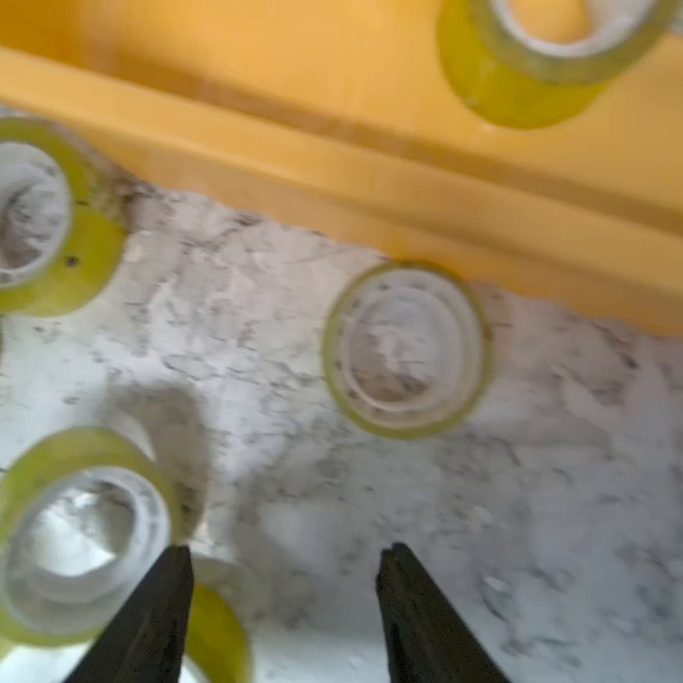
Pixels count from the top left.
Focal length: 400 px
**Where does the shallow yellow-orange plastic storage tub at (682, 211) sit relative to the end effector, in its frame, along all three axes, in millimetres?**
The fingertips need to go 103 mm to the right, 71 mm up and 48 mm forward.

